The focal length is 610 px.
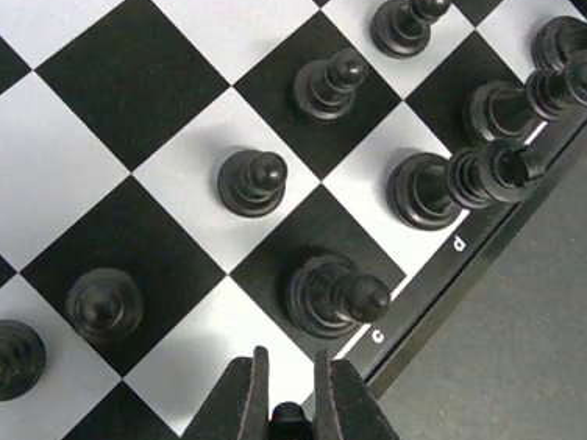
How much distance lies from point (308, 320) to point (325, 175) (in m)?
0.035

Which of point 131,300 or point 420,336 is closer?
point 131,300

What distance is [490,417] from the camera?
0.561ft

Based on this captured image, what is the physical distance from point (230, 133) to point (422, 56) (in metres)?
0.056

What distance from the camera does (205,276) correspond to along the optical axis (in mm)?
138

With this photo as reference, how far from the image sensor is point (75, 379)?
0.424 ft

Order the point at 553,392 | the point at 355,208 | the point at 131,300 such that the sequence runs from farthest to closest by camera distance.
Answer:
the point at 553,392
the point at 355,208
the point at 131,300

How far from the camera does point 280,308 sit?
0.466 ft

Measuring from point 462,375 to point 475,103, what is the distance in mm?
74

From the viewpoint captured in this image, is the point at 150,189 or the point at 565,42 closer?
the point at 150,189

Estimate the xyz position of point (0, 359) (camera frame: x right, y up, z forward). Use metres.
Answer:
(-0.052, -0.025, 0.109)

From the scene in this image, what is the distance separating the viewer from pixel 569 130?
0.558 feet

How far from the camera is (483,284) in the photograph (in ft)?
0.572

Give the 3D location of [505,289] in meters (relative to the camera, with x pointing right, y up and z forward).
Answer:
(0.060, -0.020, 0.176)

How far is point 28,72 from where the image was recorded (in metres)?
0.132

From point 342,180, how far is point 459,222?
3.3cm

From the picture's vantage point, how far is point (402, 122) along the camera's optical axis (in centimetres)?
15.5

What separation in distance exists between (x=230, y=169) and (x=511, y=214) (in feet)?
0.248

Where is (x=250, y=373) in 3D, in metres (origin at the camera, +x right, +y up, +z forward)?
(-0.006, -0.021, 0.087)

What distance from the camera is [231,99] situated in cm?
14.4

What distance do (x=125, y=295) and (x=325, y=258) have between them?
0.148 feet

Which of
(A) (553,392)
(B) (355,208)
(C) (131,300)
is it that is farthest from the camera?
(A) (553,392)

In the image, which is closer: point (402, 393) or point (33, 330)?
point (33, 330)
